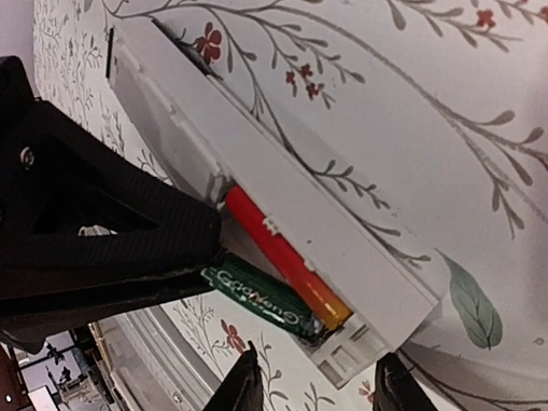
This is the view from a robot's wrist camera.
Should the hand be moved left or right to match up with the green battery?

left

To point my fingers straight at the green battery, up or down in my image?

up

